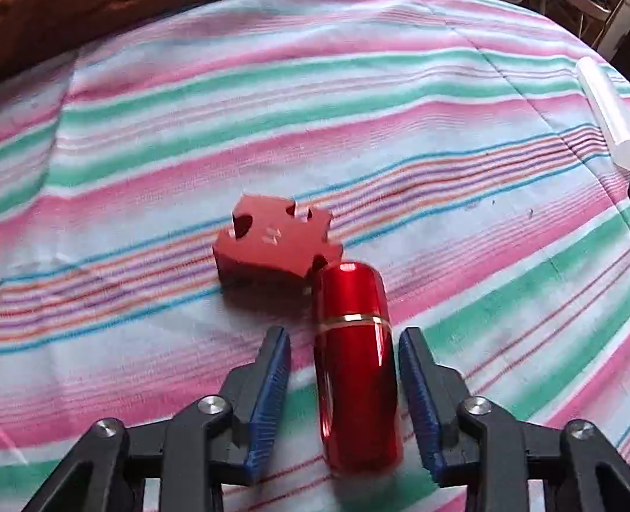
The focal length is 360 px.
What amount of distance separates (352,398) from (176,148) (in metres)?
0.141

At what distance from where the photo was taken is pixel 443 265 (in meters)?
0.150

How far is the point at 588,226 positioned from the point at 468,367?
12.8 cm

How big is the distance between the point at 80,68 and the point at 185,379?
0.710 feet

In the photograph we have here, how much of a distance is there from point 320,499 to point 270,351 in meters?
0.054

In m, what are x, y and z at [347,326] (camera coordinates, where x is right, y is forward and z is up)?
(0.010, 0.111, -0.022)

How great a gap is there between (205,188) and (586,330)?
195mm

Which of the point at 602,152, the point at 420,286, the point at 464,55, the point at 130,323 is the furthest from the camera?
the point at 464,55

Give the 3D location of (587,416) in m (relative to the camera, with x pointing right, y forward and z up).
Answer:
(0.119, 0.116, -0.074)

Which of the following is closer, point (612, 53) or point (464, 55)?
point (464, 55)

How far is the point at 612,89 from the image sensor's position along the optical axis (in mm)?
234

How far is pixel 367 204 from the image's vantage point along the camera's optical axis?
16.2 cm

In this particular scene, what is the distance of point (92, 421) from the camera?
0.336 feet

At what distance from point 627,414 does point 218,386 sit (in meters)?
0.188

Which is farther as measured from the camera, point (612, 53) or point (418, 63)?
point (612, 53)

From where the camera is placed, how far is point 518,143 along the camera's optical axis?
20.1 centimetres

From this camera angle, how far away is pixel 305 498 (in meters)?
0.100

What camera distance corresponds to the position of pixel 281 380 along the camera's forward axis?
0.106 m

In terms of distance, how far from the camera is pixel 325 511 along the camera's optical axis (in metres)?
0.098

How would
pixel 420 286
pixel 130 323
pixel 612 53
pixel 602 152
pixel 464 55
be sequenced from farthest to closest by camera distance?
pixel 612 53, pixel 464 55, pixel 602 152, pixel 420 286, pixel 130 323

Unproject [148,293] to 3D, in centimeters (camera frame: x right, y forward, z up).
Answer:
(-6.5, 13.0, -1.5)

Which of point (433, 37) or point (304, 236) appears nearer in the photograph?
point (304, 236)

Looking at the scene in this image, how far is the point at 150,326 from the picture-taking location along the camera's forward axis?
124 millimetres
